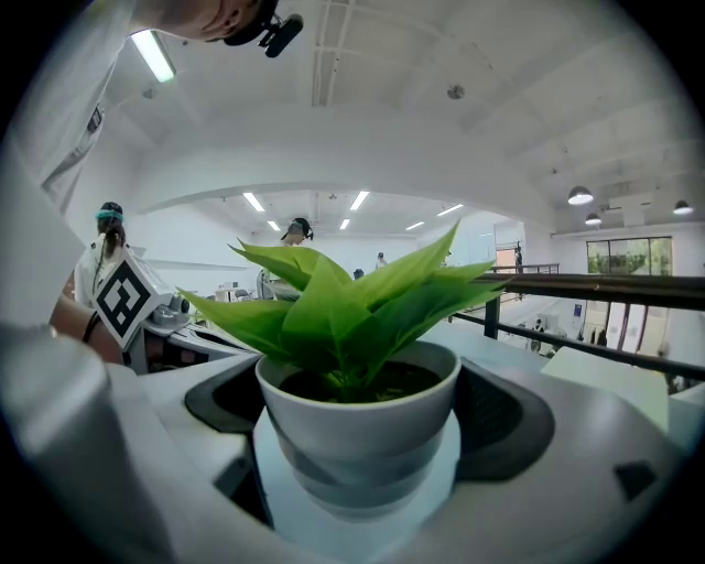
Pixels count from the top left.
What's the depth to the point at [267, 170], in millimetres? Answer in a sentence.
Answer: The point at [267, 170] appears at a camera distance of 1653mm.
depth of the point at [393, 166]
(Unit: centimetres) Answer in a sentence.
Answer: Seen from the camera, the point at [393, 166] lies at a depth of 209.8cm.
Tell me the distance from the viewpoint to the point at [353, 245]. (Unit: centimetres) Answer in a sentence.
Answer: Looking through the camera, the point at [353, 245] is about 727.0cm away.
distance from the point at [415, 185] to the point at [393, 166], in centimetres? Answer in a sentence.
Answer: The estimated distance from the point at [393, 166] to the point at [415, 185] is 43.2cm.
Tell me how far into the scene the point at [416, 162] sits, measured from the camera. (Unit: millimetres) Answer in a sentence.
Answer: From where the picture was taken, the point at [416, 162] is about 2167mm away.
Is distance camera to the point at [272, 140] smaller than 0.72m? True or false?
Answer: false
